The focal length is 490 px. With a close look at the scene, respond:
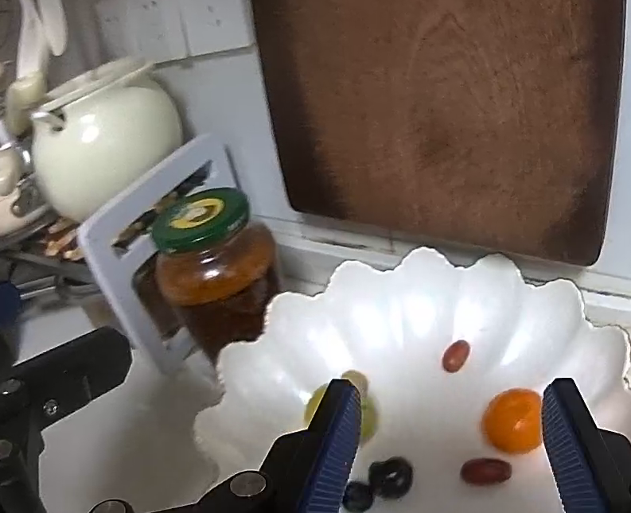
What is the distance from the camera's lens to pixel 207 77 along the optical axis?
0.452 metres

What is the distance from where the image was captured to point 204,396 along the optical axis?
0.414 meters

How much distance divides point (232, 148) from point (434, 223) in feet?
0.774

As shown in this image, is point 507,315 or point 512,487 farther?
point 507,315

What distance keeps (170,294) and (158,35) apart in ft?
0.878

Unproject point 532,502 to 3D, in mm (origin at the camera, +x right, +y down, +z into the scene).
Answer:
(123, 151, 249)

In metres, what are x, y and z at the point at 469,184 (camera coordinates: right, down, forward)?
(0.102, -0.049, 0.316)

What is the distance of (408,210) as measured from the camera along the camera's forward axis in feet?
1.178

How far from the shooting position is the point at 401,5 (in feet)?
0.898

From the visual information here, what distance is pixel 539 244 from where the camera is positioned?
30.5cm

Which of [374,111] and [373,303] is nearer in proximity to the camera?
[374,111]

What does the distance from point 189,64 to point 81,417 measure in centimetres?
35.5

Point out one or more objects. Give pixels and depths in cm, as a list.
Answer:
- orange fruit (512, 418): 27.5 cm
- white scalloped plate (284, 315): 37.7 cm

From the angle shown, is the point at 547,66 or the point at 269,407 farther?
the point at 269,407

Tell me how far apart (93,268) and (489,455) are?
0.319 metres

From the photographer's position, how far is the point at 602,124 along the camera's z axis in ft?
0.772

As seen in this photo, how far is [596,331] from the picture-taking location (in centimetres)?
28.6

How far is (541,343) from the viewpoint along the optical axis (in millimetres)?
329
